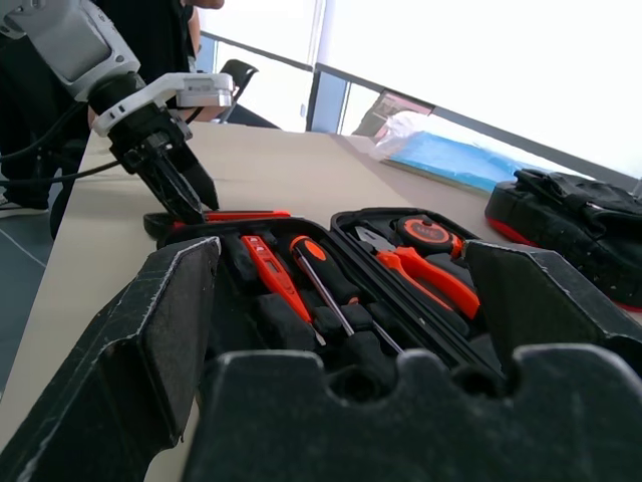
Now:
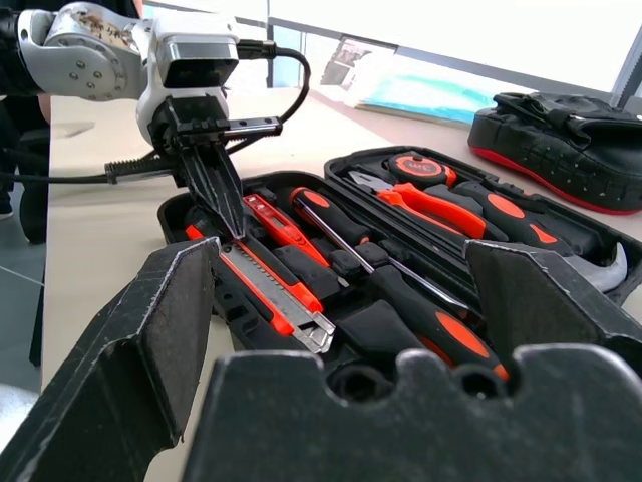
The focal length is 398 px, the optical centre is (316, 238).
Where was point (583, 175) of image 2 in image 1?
[594, 264]
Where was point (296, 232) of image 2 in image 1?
[287, 280]
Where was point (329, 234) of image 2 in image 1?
[318, 288]
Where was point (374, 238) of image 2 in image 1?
[363, 300]
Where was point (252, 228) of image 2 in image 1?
[243, 269]
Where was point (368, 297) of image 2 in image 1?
[342, 360]
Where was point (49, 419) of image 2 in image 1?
on the gripper
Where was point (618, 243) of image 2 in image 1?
hidden
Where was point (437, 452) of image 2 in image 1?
on the gripper
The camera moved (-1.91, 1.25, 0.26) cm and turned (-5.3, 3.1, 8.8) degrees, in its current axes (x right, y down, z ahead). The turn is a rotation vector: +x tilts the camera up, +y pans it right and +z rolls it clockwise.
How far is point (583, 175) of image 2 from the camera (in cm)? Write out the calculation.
Match in image 1: (594, 264)
Lens distortion: small
Without the rotation = (594, 264) rotated by (5.3, -3.1, -8.8) degrees = (562, 187)
Disparity in x = 562 - 583 = -21 px
Pixels from centre = 562 - 316 = 246 px
Depth = (focal length * move right - pixels from centre * move ahead) / disparity = (398 * (-1.91) - 246 * 0.26) / (-21) = (-760.18 - 63.96) / (-21) = -824.14 / (-21) = 39.2 cm
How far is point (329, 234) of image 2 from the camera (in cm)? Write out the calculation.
Match in image 1: (318, 288)
Lens distortion: small
Without the rotation = (318, 288) rotated by (5.3, -3.1, -8.8) degrees = (301, 252)
Disparity in x = 301 - 329 = -28 px
Pixels from centre = 301 - 316 = -15 px
Depth = (focal length * move right - pixels from centre * move ahead) / disparity = (398 * (-1.91) - (-15) * 0.26) / (-28) = (-760.18 - (-3.9)) / (-28) = -756.28 / (-28) = 27.0 cm
